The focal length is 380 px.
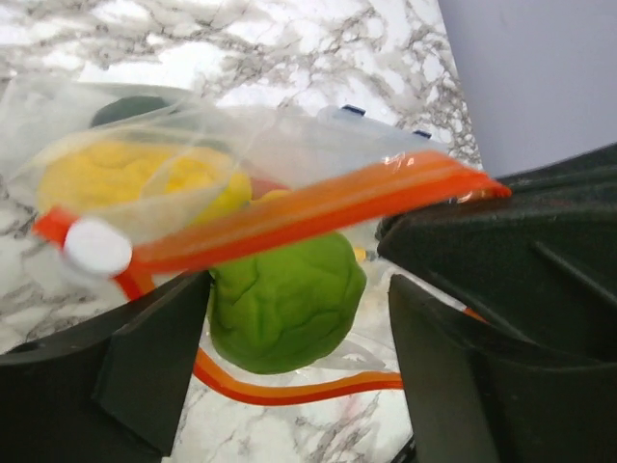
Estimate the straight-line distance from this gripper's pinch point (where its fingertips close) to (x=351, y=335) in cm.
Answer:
29.0

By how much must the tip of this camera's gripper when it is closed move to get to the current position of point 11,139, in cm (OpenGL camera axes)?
(-19.2, 8.3, -9.8)

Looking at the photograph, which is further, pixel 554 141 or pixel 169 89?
pixel 554 141

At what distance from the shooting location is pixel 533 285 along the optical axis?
9.7 centimetres

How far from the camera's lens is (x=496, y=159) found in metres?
0.647

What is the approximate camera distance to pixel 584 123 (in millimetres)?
550

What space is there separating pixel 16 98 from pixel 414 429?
306 mm

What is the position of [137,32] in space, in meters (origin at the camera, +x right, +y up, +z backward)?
(-0.141, 0.165, -0.303)

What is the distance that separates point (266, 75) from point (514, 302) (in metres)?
0.345

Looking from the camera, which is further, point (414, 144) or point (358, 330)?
point (414, 144)

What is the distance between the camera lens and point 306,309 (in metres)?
0.140

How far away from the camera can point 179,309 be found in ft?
0.390

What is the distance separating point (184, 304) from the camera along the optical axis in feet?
0.404

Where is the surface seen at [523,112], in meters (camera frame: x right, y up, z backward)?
(0.340, 0.197, -0.597)

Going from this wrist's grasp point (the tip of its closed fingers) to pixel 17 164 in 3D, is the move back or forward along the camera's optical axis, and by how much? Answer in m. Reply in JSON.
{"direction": "forward", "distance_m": 0.099}

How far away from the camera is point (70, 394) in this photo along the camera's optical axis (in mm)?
66

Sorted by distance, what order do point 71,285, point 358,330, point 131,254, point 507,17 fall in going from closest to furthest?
point 131,254
point 71,285
point 358,330
point 507,17

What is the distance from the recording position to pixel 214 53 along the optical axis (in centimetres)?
34.4

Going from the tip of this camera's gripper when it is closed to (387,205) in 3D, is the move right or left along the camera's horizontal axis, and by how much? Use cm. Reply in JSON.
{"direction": "right", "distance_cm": 2.3}

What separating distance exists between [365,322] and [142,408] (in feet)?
1.187

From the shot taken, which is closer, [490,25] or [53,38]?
[53,38]

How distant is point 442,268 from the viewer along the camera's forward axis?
0.322 ft

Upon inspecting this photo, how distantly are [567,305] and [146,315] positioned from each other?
0.111 meters

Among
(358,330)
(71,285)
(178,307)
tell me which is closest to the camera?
(178,307)

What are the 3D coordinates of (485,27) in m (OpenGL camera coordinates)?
(0.276, 0.330, -0.591)

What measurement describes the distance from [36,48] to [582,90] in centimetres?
64.9
